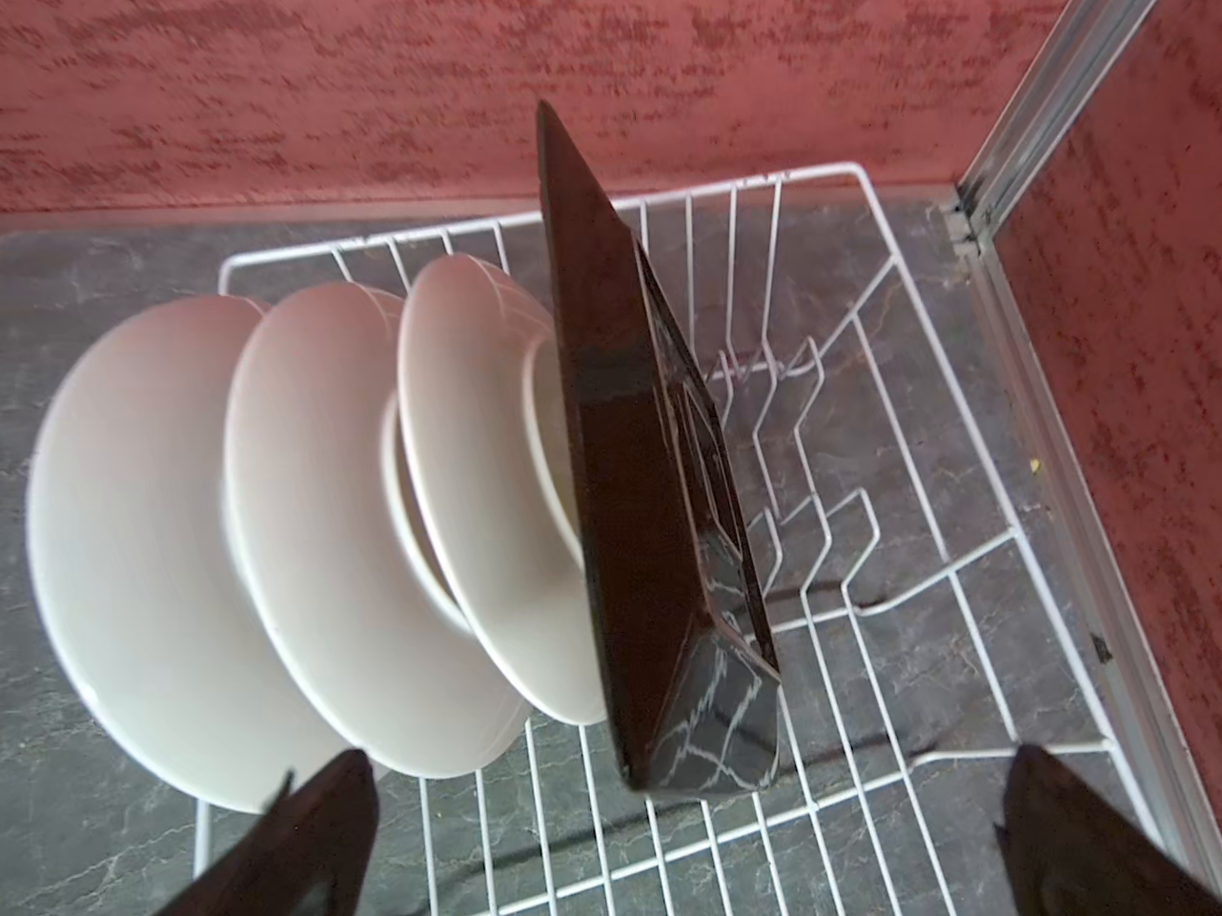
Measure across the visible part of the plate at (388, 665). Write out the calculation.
True size ≈ 16.1 cm
Opposite edges: (280, 303), (428, 775)
Size in the image = √((428 - 280)² + (775 - 303)²) = 495 px
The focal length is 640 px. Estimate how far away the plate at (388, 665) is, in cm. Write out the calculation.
Distance = focal length × true size / size in the image = 640 × 16.1 / 495 = 20.8 cm
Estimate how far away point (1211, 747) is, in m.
0.388
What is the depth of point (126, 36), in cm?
35.9
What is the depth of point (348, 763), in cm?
9.1
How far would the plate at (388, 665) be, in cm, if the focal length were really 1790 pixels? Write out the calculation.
Distance = focal length × true size / size in the image = 1790 × 16.1 / 495 = 58.2 cm
